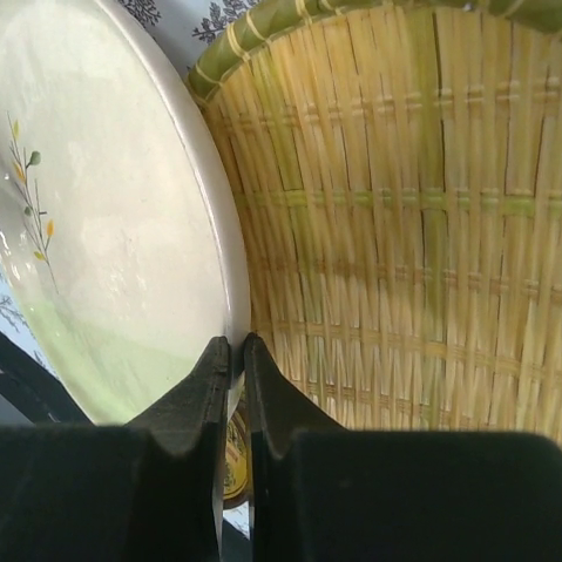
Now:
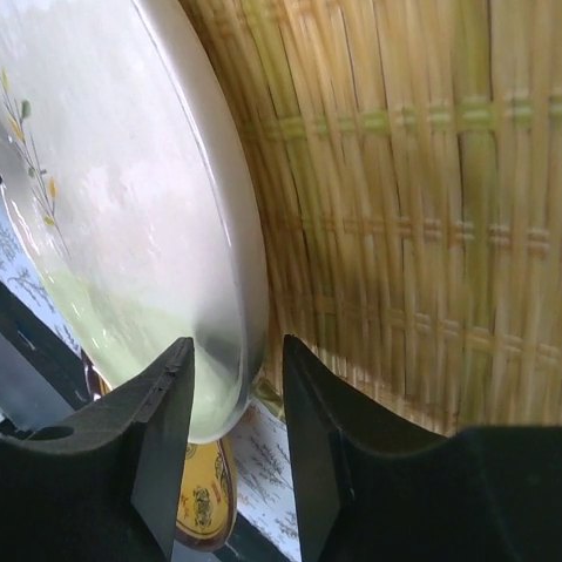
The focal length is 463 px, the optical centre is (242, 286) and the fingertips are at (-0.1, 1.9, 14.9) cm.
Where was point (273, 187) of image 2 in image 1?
[276, 240]
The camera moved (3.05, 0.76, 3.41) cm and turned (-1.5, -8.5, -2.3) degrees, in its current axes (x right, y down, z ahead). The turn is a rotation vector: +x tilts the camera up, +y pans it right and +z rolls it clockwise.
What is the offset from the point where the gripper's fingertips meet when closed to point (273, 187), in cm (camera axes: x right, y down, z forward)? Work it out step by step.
Match in image 1: (276, 240)
Lens distortion: small
Corrected for the turn = (276, 240) rotated by (1.5, 8.5, 2.3) degrees = (349, 229)
Shift in x = 349 - 273 = 76 px
Pixels from centre = 349 - 242 = 107 px
Depth = (focal length * move right - pixels from centre * move ahead) / shift = (463 * 3.05 - 107 * 3.41) / 76 = (1412.15 - 364.87) / 76 = 1047.28 / 76 = 13.8 cm
Right of the camera = (x - centre x) * depth / focal length = (273 - 242) * 13.8 / 463 = 0.9 cm
Down from the camera = (y - centre y) * depth / focal length = (187 - 286) * 13.8 / 463 = -3.0 cm
From the fingertips = (right, down, depth) - fingertips = (0.9, -3.0, 13.8) - (-0.1, 1.9, 14.9) = (1.0, -4.9, -1.1) cm
Between the fingers? no
